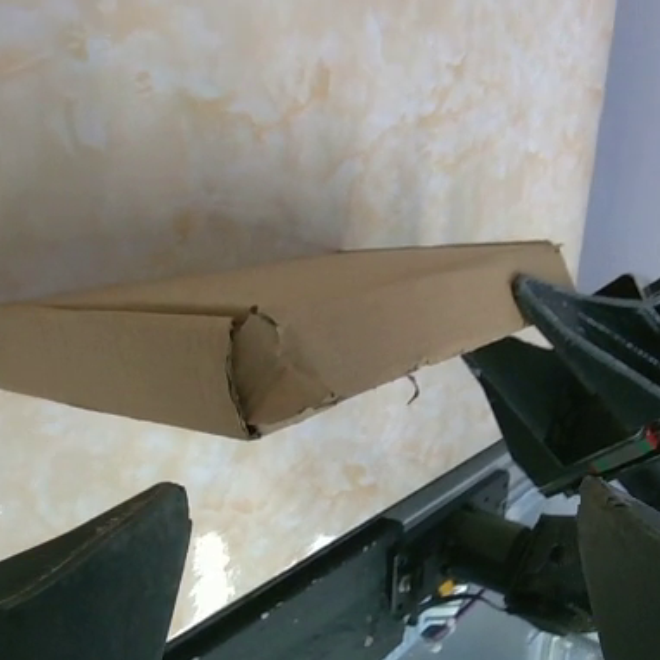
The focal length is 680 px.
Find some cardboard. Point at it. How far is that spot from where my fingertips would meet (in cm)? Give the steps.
Where the fingertips would meet: pixel (379, 495), depth ≈ 14.9 cm
Cardboard: pixel (237, 355), depth ≈ 16.5 cm
Ahead = object depth − fingertip depth = 16.5 − 14.9 = 1.6 cm
Right of the fingertips ≈ -3.5 cm
Down from the fingertips ≈ -3.2 cm
Total distance = √(ahead² + right² + down²) = √(1.6² + (-3.5)² + (-3.2)²) = 5.0 cm
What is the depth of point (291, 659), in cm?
43.8
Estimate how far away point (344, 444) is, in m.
0.44
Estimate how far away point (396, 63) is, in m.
0.39
